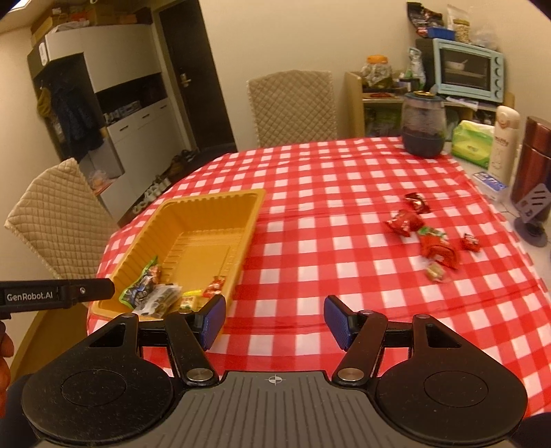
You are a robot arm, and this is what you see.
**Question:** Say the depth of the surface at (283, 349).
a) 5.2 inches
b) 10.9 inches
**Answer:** b)

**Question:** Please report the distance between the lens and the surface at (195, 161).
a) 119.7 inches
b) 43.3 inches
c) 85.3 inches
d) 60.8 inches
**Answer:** a)

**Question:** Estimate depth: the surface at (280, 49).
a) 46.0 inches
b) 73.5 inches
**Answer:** a)

